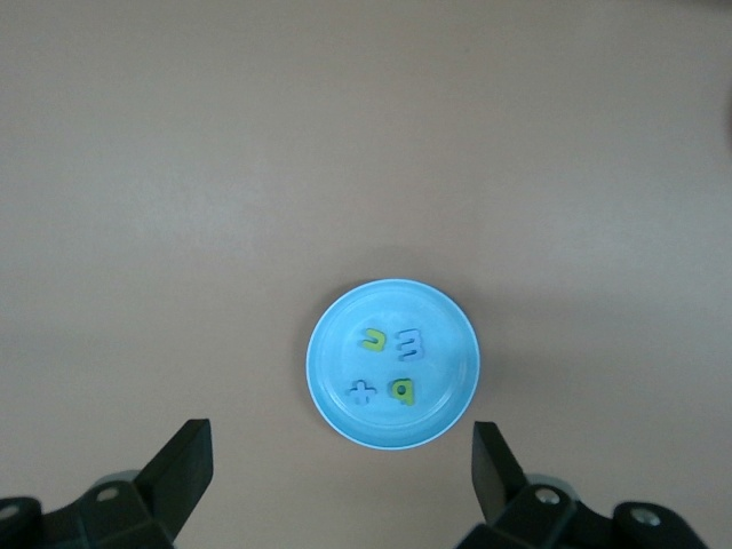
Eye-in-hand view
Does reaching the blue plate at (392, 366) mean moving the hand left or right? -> right
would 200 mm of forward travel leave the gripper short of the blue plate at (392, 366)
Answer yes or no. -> Yes
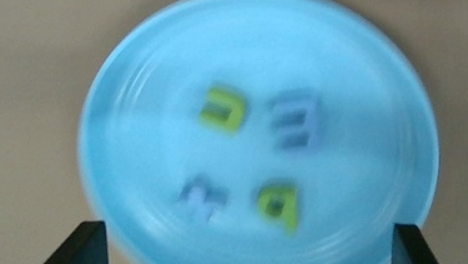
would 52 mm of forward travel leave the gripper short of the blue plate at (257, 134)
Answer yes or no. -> Yes
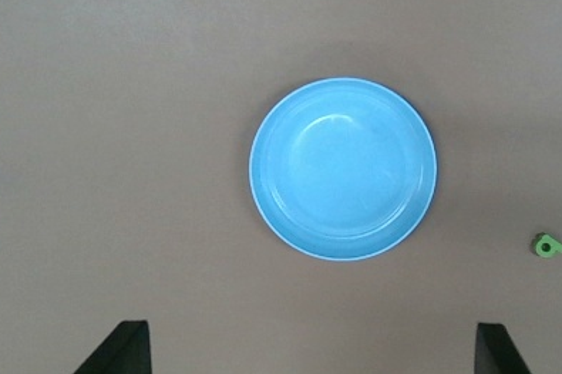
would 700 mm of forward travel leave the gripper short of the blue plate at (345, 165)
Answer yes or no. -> No
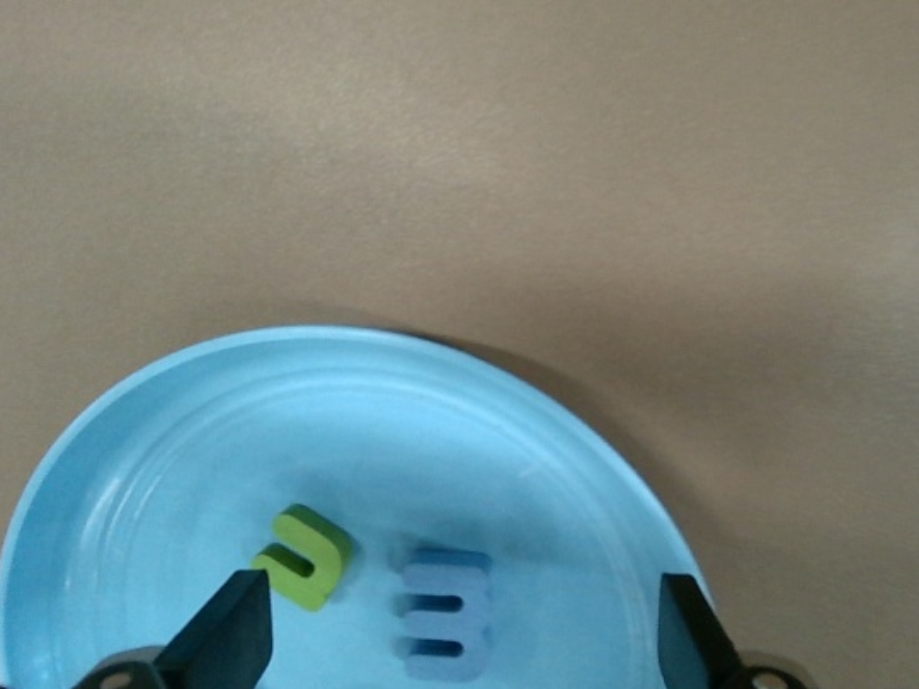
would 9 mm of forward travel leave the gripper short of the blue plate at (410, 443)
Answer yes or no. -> Yes
